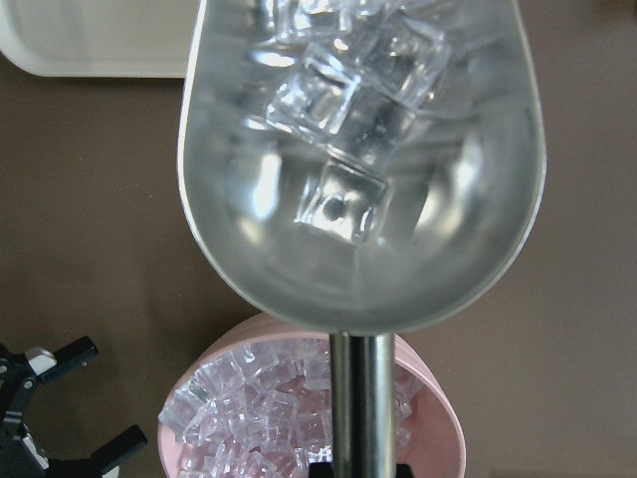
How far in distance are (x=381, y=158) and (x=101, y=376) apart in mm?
378

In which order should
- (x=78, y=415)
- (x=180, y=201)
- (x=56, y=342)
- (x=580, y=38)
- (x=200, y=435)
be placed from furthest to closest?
1. (x=78, y=415)
2. (x=56, y=342)
3. (x=180, y=201)
4. (x=200, y=435)
5. (x=580, y=38)

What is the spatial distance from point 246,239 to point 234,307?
0.259 meters

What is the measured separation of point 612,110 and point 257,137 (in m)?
0.267

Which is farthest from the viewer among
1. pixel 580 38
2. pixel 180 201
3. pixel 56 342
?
pixel 56 342

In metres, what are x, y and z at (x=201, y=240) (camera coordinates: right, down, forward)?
(-0.030, 0.001, 0.118)

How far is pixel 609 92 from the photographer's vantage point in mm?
287

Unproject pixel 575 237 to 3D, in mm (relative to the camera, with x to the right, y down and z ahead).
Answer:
(181, 0, 325)

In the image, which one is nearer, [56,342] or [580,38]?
[580,38]

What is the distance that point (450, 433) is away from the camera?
0.286m

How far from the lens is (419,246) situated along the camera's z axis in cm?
12.1

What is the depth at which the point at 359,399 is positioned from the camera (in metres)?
0.104

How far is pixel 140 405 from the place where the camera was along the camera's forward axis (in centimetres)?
41.6

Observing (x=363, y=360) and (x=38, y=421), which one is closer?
(x=363, y=360)

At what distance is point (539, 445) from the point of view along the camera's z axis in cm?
40.1

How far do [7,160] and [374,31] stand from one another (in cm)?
31.7

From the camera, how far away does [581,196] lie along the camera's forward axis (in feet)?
1.030

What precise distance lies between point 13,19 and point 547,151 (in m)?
0.357

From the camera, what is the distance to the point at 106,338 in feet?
1.277

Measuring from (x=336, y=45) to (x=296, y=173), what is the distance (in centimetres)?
3.9

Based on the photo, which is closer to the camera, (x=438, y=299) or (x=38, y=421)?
(x=438, y=299)

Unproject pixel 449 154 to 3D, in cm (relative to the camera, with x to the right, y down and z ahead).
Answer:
(3.6, -2.3, 12.7)

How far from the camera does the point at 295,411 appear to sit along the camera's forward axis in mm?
350
